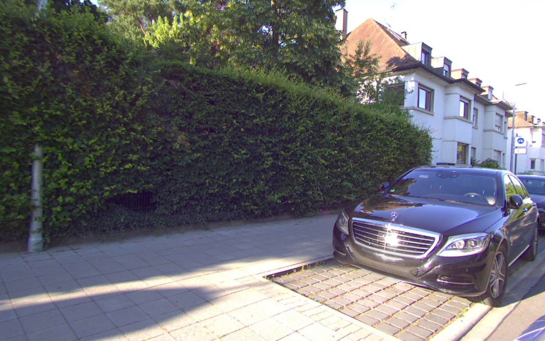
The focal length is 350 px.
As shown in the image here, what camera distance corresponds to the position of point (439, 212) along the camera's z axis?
4.28 metres

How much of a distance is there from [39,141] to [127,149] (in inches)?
48.2

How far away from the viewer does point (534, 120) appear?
43.8 meters

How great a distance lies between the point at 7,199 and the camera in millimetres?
4211

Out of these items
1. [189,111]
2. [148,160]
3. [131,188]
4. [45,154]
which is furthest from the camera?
[189,111]

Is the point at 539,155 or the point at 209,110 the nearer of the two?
the point at 209,110

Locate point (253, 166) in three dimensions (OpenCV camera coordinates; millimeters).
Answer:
(-405, -72, 7118)

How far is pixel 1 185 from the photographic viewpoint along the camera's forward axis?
13.7 ft

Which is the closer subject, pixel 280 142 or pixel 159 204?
pixel 159 204

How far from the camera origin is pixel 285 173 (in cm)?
784

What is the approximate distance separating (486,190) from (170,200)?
5.57m

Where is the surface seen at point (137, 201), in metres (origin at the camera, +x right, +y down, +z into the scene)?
(-2.41, 0.54, 6.02)

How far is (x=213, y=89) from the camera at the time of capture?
20.5ft

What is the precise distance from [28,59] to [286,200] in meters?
5.31

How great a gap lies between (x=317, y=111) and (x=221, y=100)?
9.34ft

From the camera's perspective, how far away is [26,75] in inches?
166

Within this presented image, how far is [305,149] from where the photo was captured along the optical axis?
8.21 meters

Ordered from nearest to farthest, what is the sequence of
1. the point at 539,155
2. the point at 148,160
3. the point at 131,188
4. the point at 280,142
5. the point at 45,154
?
the point at 45,154 → the point at 131,188 → the point at 148,160 → the point at 280,142 → the point at 539,155

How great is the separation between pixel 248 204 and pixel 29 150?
4053 mm

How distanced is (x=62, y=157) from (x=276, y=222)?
14.6ft

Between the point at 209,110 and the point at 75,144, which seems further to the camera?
the point at 209,110

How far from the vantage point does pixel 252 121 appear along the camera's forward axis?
22.7 ft

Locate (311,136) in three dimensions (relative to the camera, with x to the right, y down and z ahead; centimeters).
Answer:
(90, -76, 827)
